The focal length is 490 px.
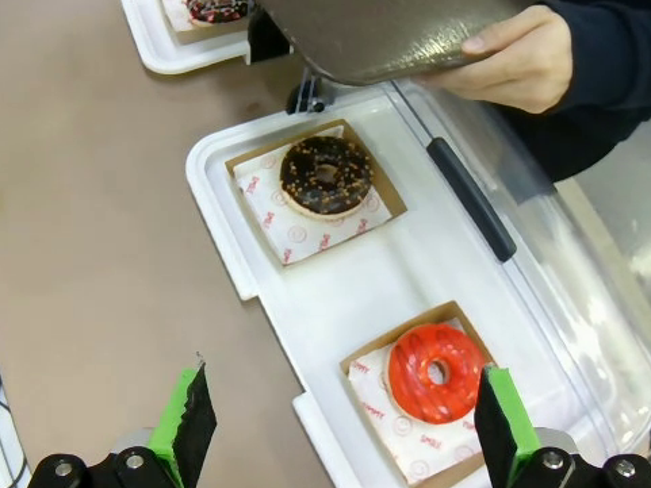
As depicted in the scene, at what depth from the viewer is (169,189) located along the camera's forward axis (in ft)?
1.622

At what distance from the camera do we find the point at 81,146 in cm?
50.1

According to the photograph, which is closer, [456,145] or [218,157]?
[218,157]

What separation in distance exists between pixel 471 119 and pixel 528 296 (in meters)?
0.225

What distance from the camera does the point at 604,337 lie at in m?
0.482

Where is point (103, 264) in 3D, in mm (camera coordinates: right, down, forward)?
(-220, 20, 451)

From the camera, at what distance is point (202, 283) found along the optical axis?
0.459 meters

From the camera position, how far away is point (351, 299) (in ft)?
1.536

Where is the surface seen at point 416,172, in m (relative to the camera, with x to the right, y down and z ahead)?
(0.102, -0.081, 0.540)

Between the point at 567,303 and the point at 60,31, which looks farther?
the point at 60,31

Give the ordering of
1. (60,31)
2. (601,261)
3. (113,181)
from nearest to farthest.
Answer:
(113,181)
(601,261)
(60,31)

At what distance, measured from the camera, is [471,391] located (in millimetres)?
415

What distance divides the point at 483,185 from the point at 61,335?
0.472 m

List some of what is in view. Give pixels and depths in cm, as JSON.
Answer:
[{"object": "red donut", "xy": [435, 372], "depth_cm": 43.0}]

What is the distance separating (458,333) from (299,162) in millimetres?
229

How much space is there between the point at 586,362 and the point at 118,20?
729 mm

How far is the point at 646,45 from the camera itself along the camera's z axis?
0.331m

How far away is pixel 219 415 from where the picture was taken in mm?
411
